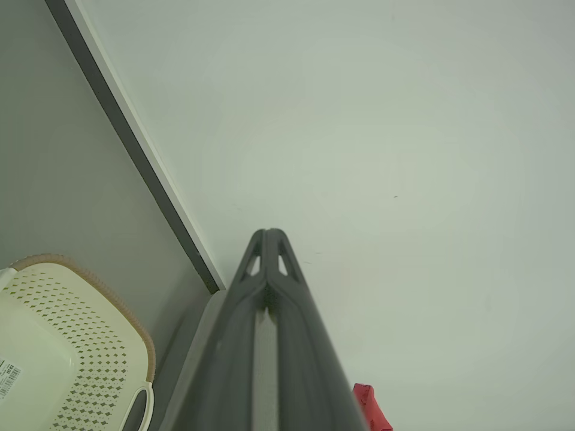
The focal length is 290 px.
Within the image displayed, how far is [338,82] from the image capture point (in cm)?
56.5

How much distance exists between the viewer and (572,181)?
579mm

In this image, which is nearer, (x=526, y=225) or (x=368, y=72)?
(x=368, y=72)

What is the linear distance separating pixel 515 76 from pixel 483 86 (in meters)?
0.055

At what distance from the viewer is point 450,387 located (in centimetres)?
98.2

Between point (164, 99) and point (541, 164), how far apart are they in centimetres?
76.0

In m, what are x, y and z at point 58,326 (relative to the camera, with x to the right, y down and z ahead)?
(-0.342, 0.166, 0.388)

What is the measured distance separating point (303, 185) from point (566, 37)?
52.5 centimetres

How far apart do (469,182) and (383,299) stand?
39.0 centimetres

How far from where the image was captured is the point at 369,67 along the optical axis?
1.810 ft

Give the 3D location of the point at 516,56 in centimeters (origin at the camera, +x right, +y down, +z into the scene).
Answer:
(40.9, -28.5, 53.2)

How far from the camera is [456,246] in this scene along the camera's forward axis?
0.707 meters

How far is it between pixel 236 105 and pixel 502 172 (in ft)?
1.827

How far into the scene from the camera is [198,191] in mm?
687

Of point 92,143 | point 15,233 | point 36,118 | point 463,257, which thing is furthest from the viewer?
point 463,257

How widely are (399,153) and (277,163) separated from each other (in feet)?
0.863

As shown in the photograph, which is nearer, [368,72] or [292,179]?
[368,72]

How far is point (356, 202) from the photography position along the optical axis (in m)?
0.702

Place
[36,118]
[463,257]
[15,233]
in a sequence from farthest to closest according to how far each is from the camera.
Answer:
[463,257]
[36,118]
[15,233]

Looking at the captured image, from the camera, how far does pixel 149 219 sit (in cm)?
74.0

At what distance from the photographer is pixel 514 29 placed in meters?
0.508

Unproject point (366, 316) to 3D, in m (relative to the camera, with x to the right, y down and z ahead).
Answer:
(0.239, 0.306, 0.877)
